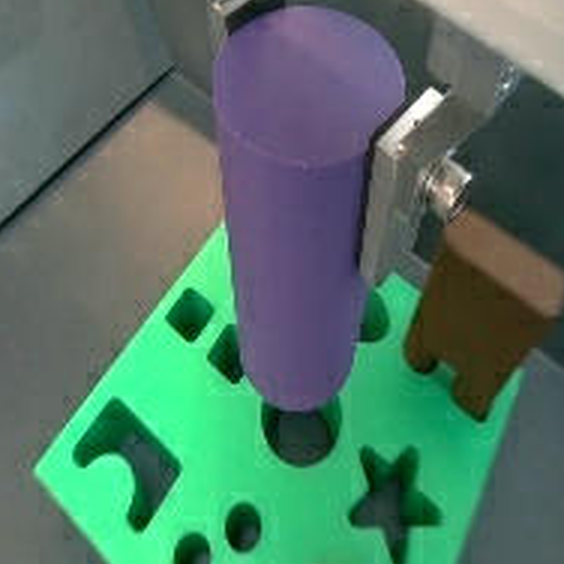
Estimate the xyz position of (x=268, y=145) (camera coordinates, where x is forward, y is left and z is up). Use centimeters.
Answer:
(10.8, 0.3, 2.4)

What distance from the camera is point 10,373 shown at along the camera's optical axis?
1.207ft

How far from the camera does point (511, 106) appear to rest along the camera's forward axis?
32.0cm

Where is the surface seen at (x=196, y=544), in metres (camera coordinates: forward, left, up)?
(0.293, 0.053, -0.123)

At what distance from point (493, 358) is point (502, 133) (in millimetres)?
138

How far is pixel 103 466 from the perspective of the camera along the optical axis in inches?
11.42

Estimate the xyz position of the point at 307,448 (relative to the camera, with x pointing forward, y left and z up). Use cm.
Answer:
(34.3, -1.9, -9.1)

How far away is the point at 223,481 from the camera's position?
287 millimetres

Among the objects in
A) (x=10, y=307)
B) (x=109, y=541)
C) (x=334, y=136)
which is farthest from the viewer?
(x=10, y=307)

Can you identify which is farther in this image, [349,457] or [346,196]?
[349,457]

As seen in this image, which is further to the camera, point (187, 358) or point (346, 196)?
point (187, 358)

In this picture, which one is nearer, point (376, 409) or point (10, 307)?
point (376, 409)

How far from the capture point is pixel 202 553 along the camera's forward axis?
0.31m

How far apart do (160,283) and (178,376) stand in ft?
0.35

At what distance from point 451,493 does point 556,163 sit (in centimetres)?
18.1

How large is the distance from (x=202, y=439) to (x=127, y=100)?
12.06 inches

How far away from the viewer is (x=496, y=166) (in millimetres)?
343

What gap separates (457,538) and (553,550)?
98 millimetres

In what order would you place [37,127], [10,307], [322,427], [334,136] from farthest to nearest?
[37,127] → [10,307] → [322,427] → [334,136]

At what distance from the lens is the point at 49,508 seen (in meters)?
0.33

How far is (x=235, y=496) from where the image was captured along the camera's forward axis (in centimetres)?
28.3

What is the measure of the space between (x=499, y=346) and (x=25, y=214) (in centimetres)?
40.4

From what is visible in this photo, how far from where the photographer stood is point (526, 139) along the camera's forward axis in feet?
1.05
